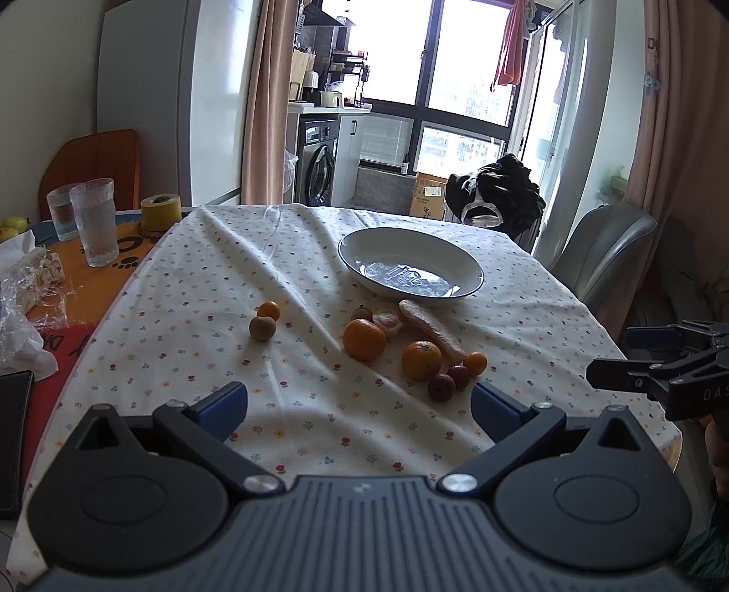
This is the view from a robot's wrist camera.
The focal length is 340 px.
Depth check: is the spot at (177, 106) in front of the spot at (621, 190) from the camera's point of view?
Yes.

The spot at (274, 384) — depth?
11.6 in.

From the spot at (171, 507), how far is the spot at (274, 384)?
10.0 in.

